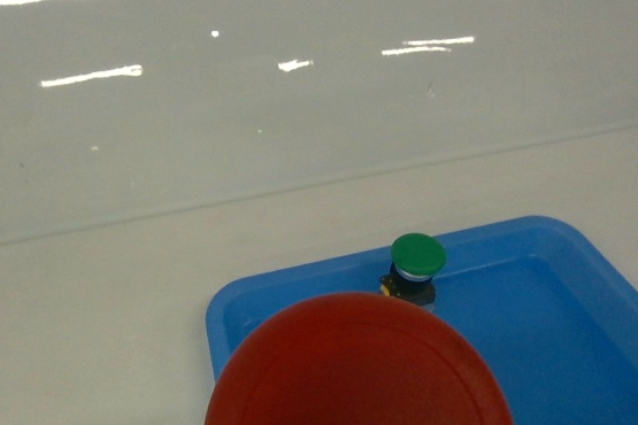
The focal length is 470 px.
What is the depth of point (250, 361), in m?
0.062
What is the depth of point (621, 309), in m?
0.357
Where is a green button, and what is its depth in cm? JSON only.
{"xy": [417, 253], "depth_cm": 32.2}
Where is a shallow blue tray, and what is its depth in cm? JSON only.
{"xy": [558, 325], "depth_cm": 37.4}
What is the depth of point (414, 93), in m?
0.497
